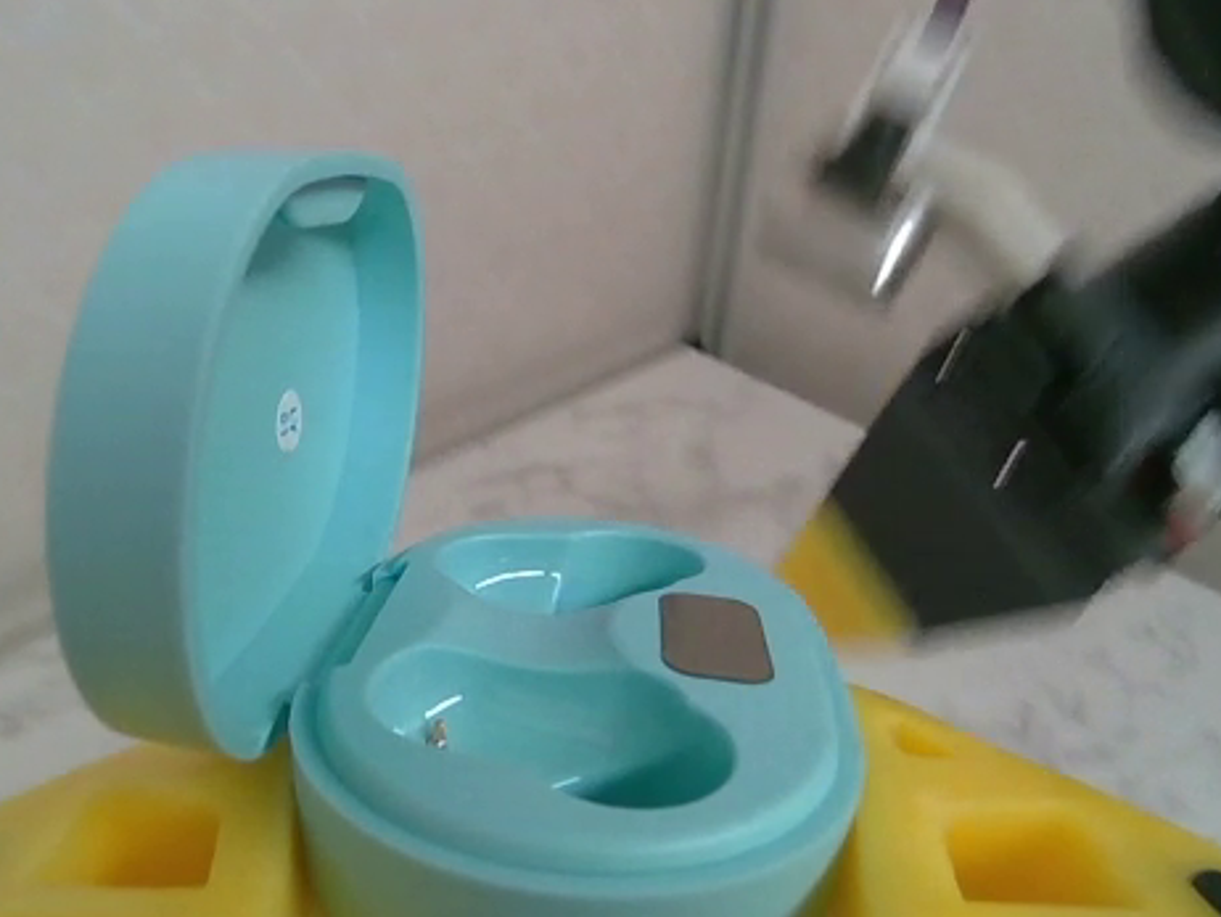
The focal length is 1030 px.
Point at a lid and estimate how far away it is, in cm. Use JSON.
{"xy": [241, 371], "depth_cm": 8.0}
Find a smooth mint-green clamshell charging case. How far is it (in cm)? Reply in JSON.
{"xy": [577, 751], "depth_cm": 7.3}
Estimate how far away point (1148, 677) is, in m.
0.607
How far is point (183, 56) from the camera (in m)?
0.532
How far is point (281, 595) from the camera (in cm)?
8.8
